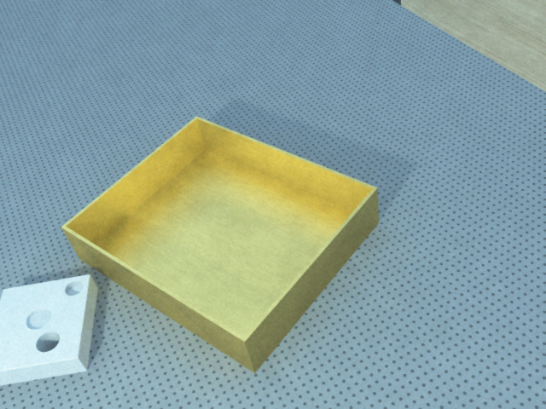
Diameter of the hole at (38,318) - 2.6 centimeters
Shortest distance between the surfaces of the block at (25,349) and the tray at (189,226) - 1.6 centimeters
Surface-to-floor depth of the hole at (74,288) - 0.8 centimeters
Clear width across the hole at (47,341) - 2.4 centimeters
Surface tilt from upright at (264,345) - 0°
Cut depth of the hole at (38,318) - 0.4 centimeters
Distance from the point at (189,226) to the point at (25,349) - 21.8 centimeters
